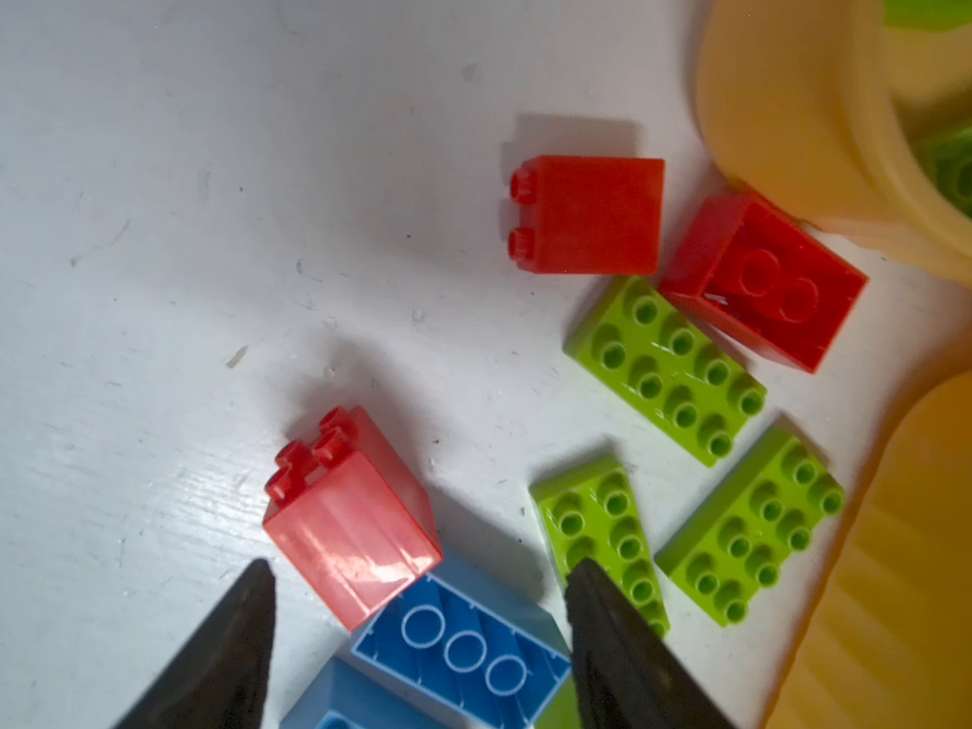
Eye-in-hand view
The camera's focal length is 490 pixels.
If the gripper were to line up with the green brick at pixel (635, 343), would it shift left or right? -> Right!
left or right of the gripper, the blue brick at pixel (462, 638)? -> From what I can see, right.
can u tell if the yellow tray at pixel (958, 638) is left or right of gripper -> Right, that's it.
